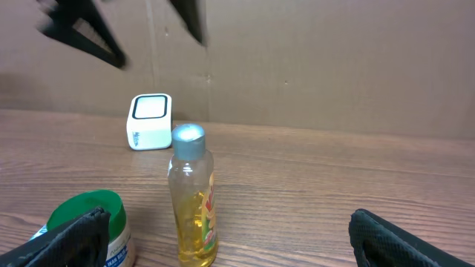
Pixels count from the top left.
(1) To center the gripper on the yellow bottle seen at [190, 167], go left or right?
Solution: With respect to the fingers, the yellow bottle seen at [190, 167] is located on the left.
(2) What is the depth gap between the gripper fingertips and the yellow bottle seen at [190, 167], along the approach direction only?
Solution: The along-axis distance from the fingertips to the yellow bottle seen at [190, 167] works out to 0.119 m.
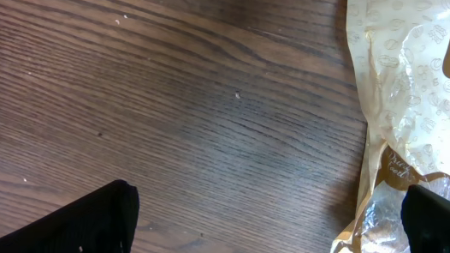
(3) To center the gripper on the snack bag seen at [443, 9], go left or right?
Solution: With respect to the fingers, the snack bag seen at [443, 9] is located on the right.
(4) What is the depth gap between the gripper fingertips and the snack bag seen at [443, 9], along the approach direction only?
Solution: The along-axis distance from the fingertips to the snack bag seen at [443, 9] works out to 0.044 m.
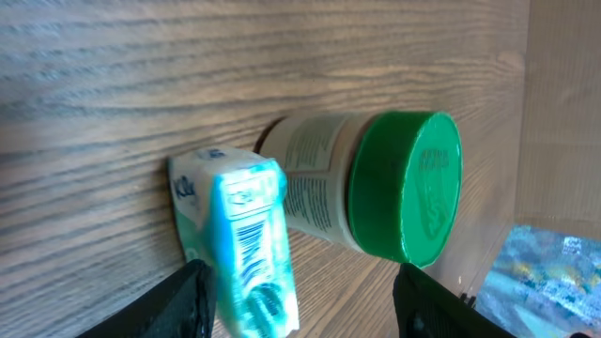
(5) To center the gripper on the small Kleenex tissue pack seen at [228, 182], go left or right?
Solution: With respect to the fingers, the small Kleenex tissue pack seen at [228, 182] is located on the left.
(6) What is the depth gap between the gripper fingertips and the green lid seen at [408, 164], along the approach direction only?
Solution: The along-axis distance from the fingertips to the green lid seen at [408, 164] works out to 0.025 m.
